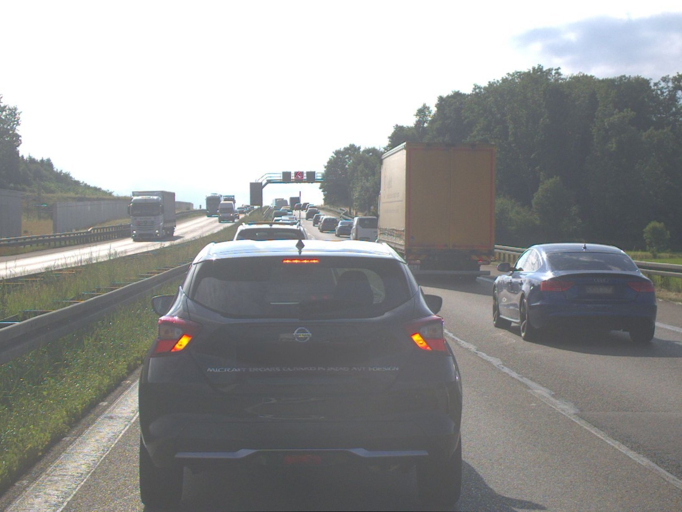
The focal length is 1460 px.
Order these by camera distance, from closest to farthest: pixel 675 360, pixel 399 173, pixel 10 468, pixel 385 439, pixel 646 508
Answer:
pixel 385 439
pixel 646 508
pixel 10 468
pixel 675 360
pixel 399 173

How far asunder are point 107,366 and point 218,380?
7.04m

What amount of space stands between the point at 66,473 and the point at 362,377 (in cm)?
253

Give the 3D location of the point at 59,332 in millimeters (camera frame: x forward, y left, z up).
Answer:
(13892, 2673, -724)

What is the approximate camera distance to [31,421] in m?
9.92

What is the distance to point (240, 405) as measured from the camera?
744cm

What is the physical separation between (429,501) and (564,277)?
12067mm

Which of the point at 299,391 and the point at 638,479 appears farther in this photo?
the point at 638,479

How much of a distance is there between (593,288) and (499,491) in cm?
1116

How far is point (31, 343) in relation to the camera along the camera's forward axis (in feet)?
41.6

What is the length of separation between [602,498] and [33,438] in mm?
3810

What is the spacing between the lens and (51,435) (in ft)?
33.2

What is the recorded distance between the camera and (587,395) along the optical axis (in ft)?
45.2

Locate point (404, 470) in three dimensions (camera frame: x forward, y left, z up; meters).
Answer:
(7.49, -0.33, -1.09)

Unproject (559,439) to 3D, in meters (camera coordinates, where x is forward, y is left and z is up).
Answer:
(10.80, -1.62, -1.34)

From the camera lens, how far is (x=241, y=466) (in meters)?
7.37

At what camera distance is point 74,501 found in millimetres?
8218

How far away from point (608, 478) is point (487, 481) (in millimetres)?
746

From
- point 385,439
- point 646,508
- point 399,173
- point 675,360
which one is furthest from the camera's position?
point 399,173

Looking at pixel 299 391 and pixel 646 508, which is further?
pixel 646 508

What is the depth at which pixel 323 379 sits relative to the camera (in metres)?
7.55

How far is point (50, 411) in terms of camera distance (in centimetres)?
1104
